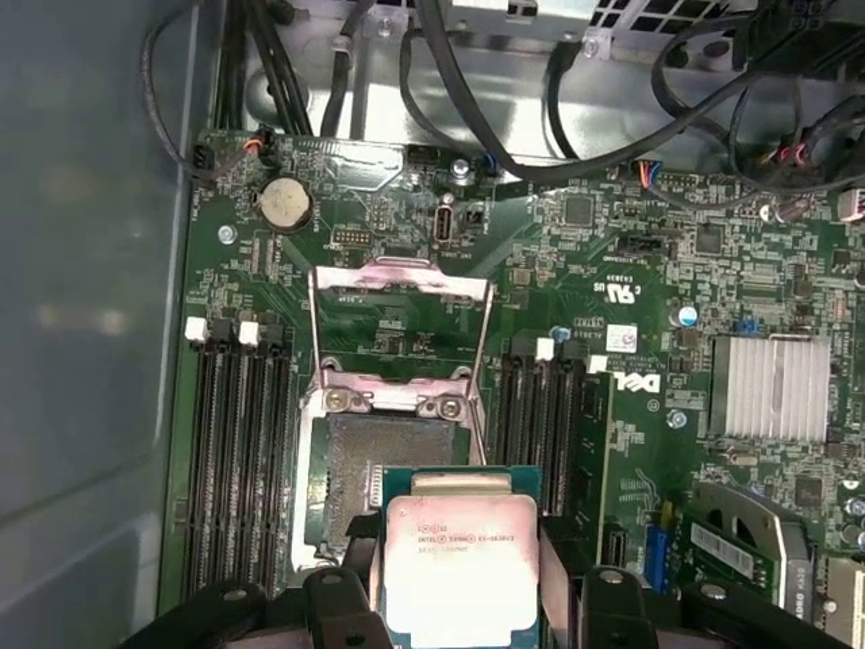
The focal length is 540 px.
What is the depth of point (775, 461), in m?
0.230
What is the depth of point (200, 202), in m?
0.222
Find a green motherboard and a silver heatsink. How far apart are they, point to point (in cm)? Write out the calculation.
Green motherboard: at (592, 264), depth ≈ 22.9 cm
Silver heatsink: at (771, 381), depth ≈ 22.2 cm
Offset in the image plane ≈ 8.9 cm
Depth offset = 22.9 − 22.2 = 0.7 cm
Total distance = √(offset in the image plane² + depth offset²) = √(8.9² + 0.7²) = 8.9 cm
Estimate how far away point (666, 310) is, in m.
0.230
